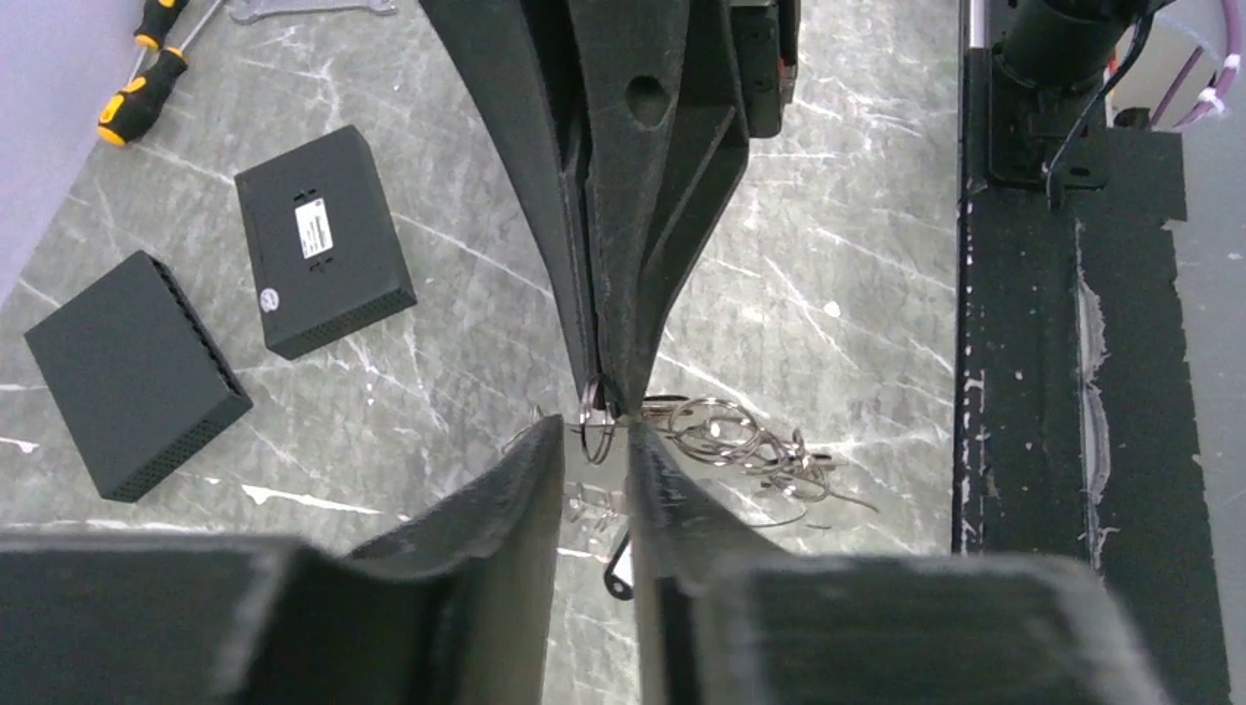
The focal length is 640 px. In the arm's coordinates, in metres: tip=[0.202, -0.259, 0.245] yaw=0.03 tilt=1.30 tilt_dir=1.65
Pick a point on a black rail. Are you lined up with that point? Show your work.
Black rail: pixel (1029, 367)
Where the gripper would land if lowered vertically: (678, 548)
Gap right in the image ≈ 0.206 m
Gap up in the image ≈ 0.099 m
Image right, in the arm's axes = (cos(yaw), sin(yaw)) = (cos(0.03), sin(0.03)) = (1.000, 0.030)
Image up, in the arm's axes = (-sin(yaw), cos(yaw)) = (-0.030, 1.000)
Move = gap right × image right + gap up × image up = 0.206 × (1.000, 0.030) + 0.099 × (-0.030, 1.000) = (0.203, 0.105) m
New position = tip + move = (0.202, -0.259) + (0.203, 0.105) = (0.405, -0.154) m
Length of the move = √(0.203² + 0.105²) = 0.229 m
Lined up (within 0.02 m)? 0.229 ≥ 0.02, so no
